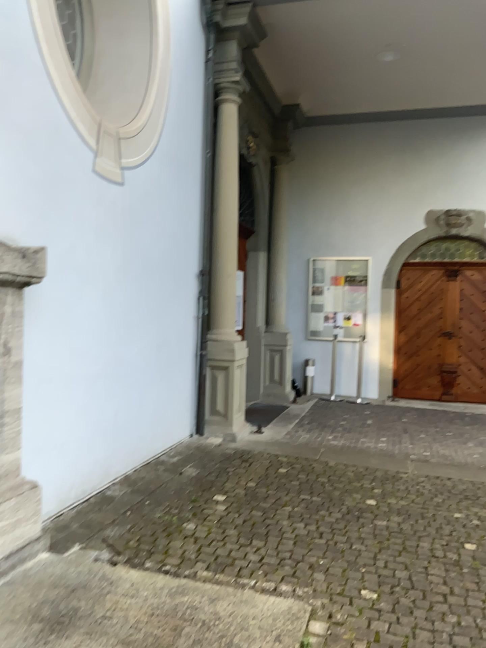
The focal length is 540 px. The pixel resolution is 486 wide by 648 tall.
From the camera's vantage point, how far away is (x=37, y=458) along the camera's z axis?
3180mm

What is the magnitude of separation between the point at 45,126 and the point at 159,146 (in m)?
1.68

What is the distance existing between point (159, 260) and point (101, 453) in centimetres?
176

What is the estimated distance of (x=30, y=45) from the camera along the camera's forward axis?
299 centimetres

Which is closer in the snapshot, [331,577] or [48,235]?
[331,577]

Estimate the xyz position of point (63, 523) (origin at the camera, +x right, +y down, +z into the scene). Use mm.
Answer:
(-1079, 1250, 3289)

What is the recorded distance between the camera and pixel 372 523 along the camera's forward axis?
12.1 feet

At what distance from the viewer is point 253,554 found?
3.08 m

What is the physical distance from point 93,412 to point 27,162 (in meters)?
1.74

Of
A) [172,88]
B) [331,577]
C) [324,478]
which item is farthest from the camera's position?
[172,88]

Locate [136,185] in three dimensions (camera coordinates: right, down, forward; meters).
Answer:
(-0.84, -1.06, 4.36)

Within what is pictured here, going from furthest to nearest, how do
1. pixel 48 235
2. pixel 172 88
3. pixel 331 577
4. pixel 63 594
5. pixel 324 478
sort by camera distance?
pixel 172 88 > pixel 324 478 > pixel 48 235 > pixel 331 577 > pixel 63 594

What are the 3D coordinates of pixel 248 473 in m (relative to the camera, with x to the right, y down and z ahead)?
(0.05, 1.33, 4.64)

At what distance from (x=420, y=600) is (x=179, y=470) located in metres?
2.37

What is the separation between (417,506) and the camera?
161 inches

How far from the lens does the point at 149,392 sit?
484 centimetres

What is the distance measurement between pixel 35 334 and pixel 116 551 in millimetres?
1299

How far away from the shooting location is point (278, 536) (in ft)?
11.0

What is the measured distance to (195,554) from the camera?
304 cm

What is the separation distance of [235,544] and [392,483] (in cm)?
190

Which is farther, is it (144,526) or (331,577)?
(144,526)

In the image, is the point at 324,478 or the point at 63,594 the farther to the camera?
the point at 324,478

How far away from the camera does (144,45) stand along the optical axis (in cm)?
461
